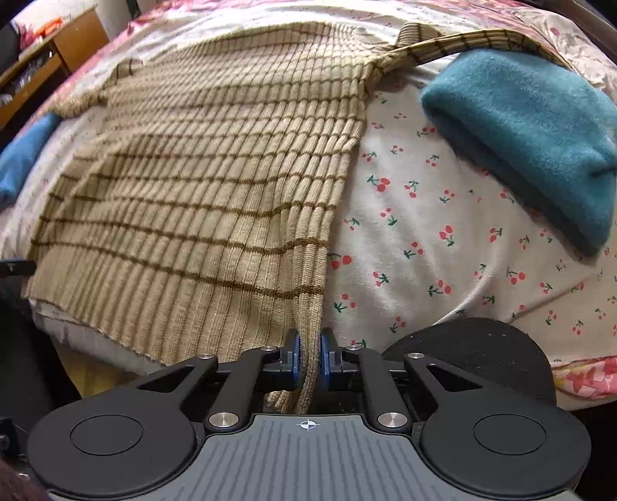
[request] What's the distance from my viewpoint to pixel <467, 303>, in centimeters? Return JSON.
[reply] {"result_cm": 18.6}
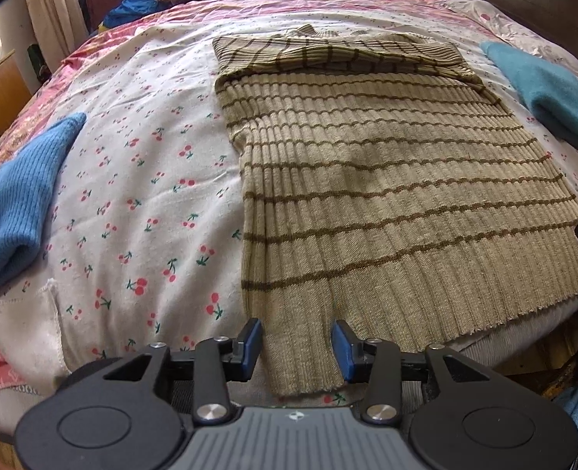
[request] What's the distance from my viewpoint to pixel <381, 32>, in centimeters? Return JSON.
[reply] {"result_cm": 46.7}
